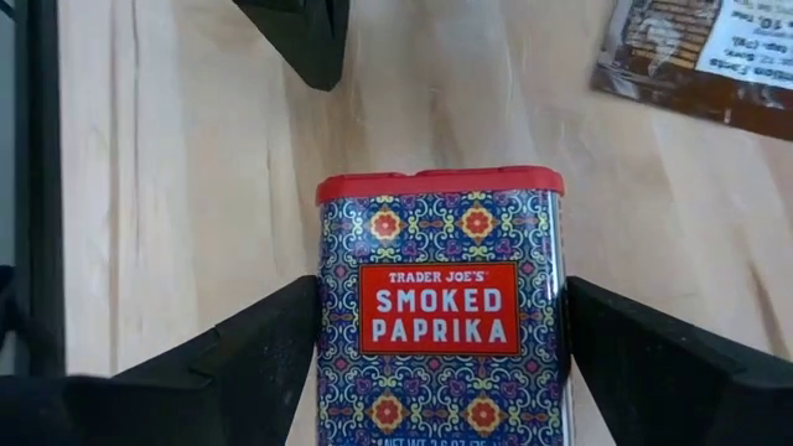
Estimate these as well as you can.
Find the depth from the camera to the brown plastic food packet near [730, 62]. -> 0.136 meters.
